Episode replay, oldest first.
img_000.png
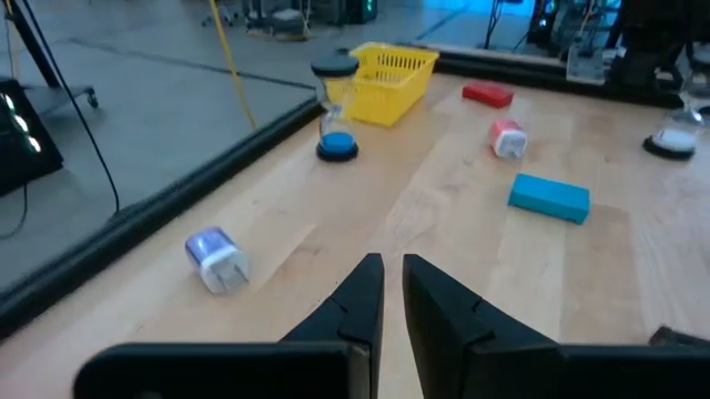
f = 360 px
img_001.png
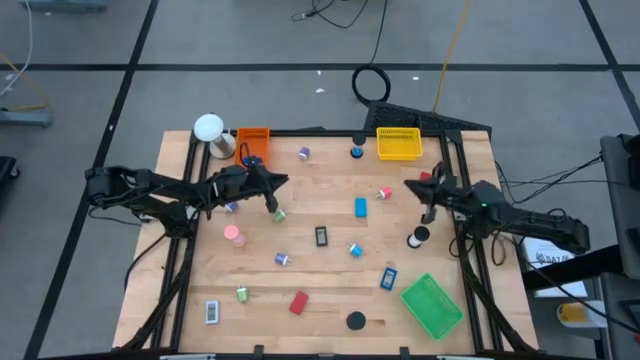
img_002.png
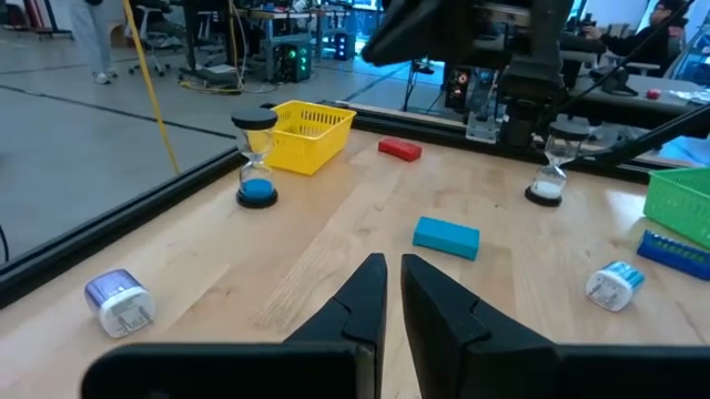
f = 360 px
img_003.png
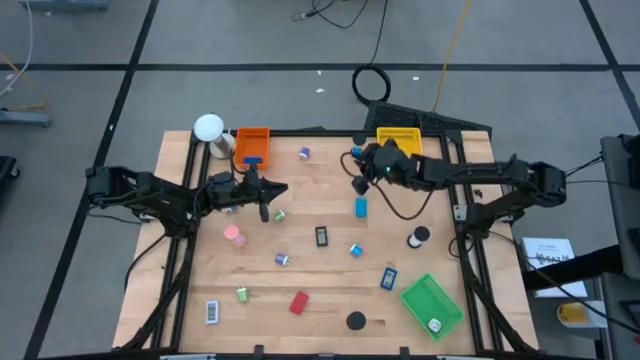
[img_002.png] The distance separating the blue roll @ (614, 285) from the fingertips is 27 centimeters.
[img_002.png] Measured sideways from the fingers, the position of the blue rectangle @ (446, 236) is 7 centimeters right.
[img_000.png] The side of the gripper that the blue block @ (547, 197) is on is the right.
